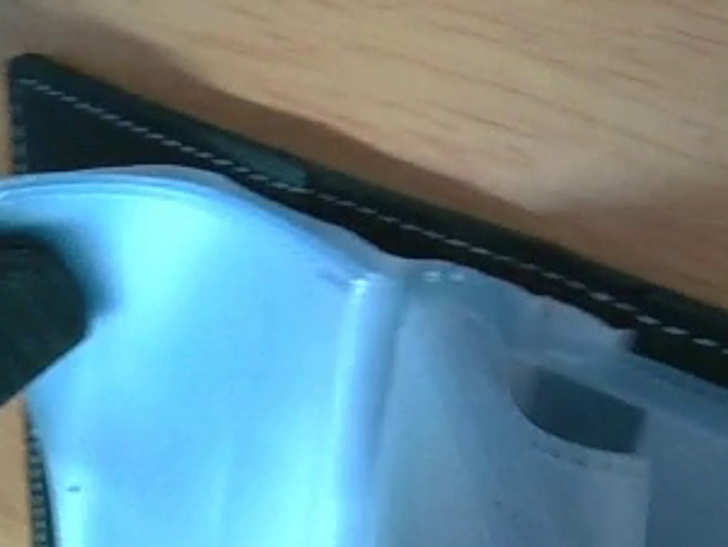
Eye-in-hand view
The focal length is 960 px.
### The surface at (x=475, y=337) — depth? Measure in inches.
I'd estimate 3.9 inches.

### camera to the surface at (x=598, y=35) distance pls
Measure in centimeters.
It's 9.4 centimeters away.

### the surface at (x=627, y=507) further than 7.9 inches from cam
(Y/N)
N

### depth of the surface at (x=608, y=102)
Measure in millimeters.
It's 95 millimeters away.

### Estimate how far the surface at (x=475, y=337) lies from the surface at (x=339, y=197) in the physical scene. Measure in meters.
Estimated: 0.028 meters.

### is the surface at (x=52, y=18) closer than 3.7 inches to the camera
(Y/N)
N

